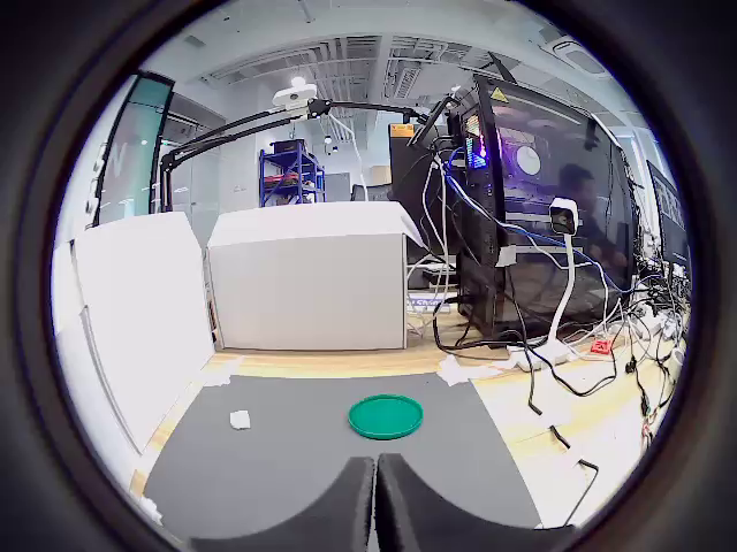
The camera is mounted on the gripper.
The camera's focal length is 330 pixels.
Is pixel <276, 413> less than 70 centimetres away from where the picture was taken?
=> Yes.
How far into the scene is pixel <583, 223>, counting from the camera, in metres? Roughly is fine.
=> Estimated at 0.47 metres.
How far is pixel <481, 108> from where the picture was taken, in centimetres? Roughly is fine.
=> Depth: 42 centimetres.
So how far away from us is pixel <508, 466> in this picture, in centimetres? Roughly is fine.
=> Estimated at 23 centimetres.
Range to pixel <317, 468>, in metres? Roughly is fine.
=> The camera is 0.26 metres from pixel <317, 468>.
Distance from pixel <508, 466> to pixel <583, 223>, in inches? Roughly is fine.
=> 18 inches or so.
